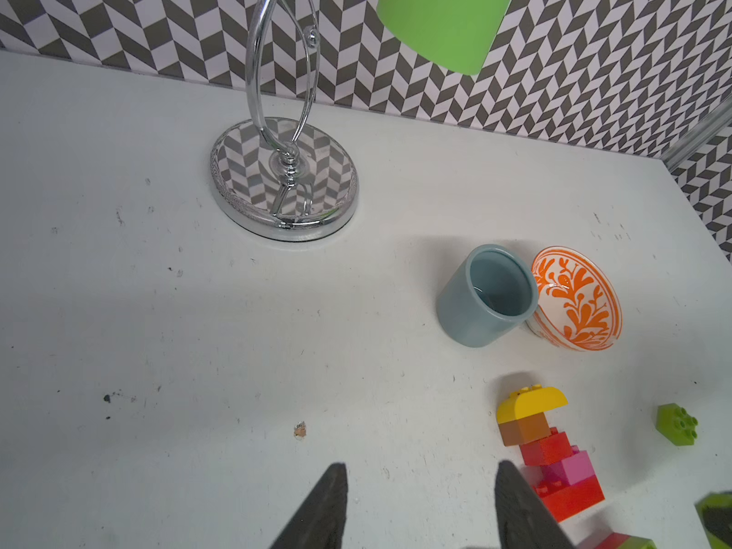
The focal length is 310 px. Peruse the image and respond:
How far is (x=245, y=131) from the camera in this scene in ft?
1.155

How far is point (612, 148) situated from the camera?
1.961ft

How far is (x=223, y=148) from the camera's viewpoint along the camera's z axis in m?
0.335

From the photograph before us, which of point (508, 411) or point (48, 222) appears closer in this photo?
point (508, 411)

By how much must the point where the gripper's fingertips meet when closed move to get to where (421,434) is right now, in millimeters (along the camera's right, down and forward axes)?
(37, 77, 169)

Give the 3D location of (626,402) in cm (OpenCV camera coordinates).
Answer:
(30.3, 13.9, 31.3)

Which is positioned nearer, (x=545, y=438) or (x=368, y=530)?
(x=368, y=530)

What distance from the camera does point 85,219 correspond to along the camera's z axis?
0.976ft

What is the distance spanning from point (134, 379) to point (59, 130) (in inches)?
9.52

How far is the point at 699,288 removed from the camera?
44.2 centimetres

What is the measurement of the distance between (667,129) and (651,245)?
12.01 inches

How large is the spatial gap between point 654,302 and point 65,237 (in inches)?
26.76

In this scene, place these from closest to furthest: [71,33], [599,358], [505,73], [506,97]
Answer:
[599,358] → [71,33] → [505,73] → [506,97]

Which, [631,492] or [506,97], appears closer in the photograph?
[631,492]

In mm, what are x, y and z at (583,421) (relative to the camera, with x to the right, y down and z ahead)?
(233, 147, 293)

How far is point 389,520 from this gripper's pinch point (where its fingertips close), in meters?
0.182

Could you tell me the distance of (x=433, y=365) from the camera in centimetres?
29.2

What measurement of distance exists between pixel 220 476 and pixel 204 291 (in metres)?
0.138

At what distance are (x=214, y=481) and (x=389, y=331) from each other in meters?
0.172

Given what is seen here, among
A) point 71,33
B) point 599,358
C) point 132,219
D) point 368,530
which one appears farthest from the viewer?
point 71,33

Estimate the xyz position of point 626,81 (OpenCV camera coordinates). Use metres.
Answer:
(0.440, -0.307, 0.486)

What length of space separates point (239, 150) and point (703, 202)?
35.86 inches

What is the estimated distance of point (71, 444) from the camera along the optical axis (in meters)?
0.221

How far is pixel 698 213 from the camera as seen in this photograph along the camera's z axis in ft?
1.989

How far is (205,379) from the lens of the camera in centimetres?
25.2

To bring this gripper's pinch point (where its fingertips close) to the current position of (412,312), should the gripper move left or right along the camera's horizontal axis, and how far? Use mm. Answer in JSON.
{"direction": "right", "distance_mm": 38}

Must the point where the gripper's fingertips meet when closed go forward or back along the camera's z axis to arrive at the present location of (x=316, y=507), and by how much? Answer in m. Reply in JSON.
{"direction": "back", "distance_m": 0.020}
